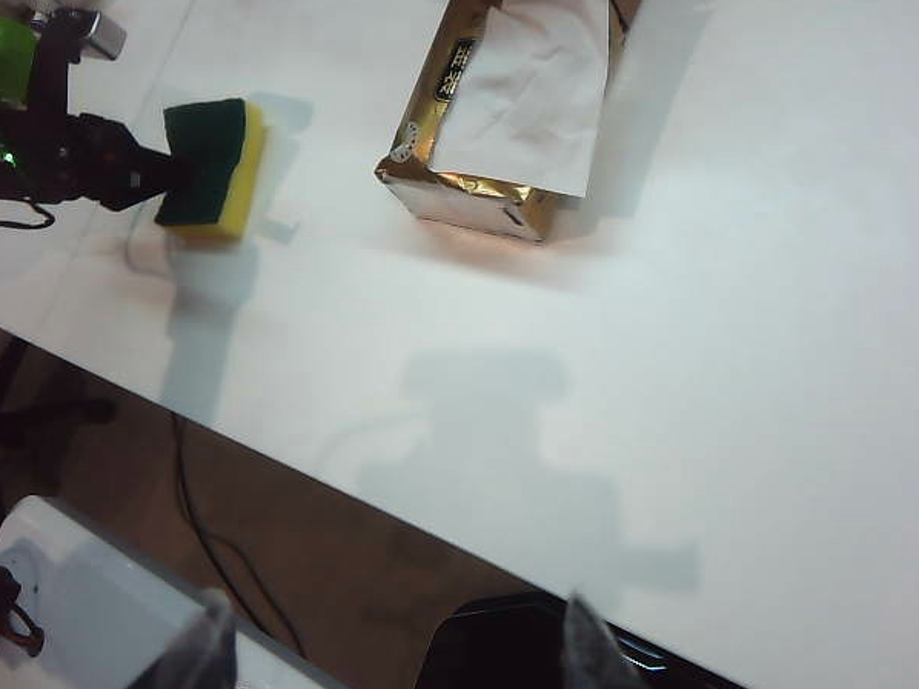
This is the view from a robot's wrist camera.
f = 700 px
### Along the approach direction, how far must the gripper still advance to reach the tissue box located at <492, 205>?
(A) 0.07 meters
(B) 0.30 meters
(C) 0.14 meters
(B) 0.30 meters

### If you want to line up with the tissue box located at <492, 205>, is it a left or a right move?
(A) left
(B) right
(B) right

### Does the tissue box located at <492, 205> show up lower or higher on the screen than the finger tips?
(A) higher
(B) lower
(A) higher

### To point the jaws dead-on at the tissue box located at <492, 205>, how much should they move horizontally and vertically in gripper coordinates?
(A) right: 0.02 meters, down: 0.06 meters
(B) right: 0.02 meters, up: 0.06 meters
(A) right: 0.02 meters, down: 0.06 meters

